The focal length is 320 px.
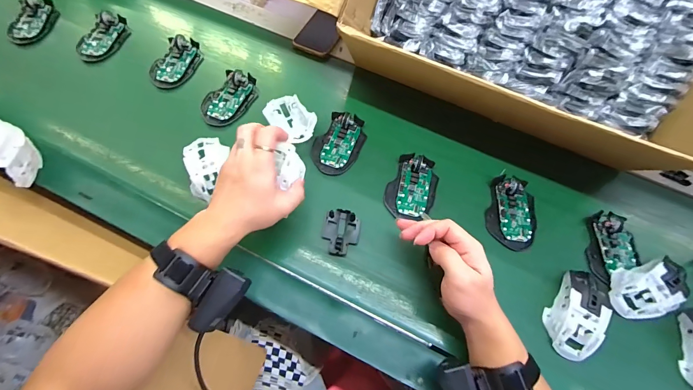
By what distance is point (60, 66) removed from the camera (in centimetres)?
58.0

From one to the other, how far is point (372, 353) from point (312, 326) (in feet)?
0.269

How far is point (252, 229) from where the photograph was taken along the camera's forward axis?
0.378m

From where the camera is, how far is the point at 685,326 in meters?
0.422

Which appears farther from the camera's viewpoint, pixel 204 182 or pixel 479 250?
pixel 204 182

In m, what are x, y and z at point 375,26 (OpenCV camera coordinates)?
(0.052, -0.295, 0.568)

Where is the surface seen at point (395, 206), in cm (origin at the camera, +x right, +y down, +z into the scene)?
(7.4, 1.8, 48.9)

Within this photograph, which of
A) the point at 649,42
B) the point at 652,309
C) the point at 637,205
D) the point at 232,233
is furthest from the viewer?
the point at 637,205

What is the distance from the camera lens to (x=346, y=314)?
427mm

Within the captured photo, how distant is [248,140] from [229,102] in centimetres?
20.4

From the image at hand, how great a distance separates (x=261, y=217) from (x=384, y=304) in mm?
200

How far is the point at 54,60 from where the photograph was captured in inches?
22.94

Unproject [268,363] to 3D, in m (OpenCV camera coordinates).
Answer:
(-0.130, 0.283, 0.543)

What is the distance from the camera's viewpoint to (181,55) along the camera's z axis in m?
0.592

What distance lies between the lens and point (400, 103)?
0.603 m

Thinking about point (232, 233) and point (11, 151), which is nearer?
point (232, 233)

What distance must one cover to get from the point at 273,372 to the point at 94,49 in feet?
2.169

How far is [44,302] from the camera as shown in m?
0.673

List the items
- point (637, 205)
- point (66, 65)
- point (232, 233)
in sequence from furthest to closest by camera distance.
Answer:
point (637, 205) > point (66, 65) > point (232, 233)

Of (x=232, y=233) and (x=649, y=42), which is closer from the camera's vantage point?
(x=232, y=233)

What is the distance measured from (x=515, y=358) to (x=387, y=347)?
146 millimetres

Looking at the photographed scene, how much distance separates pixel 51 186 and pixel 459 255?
599 mm

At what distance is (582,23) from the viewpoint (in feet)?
1.604
